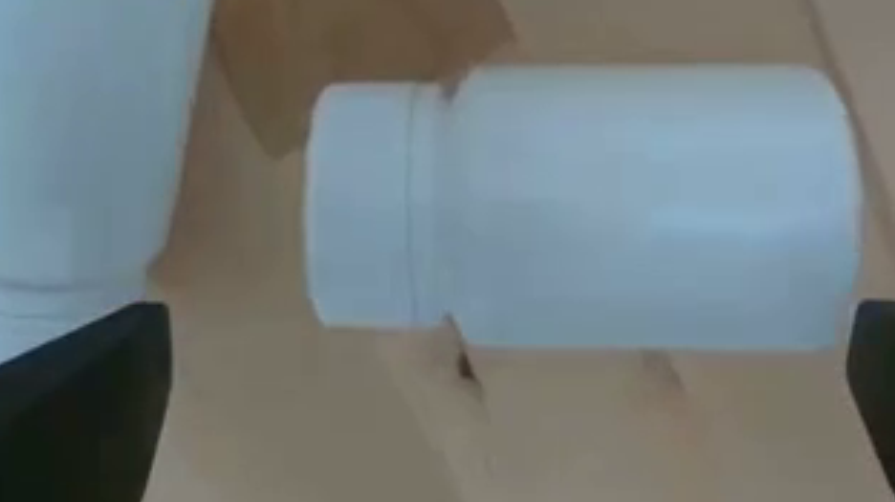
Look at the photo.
Of the two objects, the bottle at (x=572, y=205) and the cap at (x=374, y=285), the one with the shorter real length is the cap.
Carrying the cap at (x=374, y=285) to the bottle means a horizontal move to the right in the frame.
For the bottle versus the cap at (x=374, y=285) in the camera frame, the vertical direction is up.
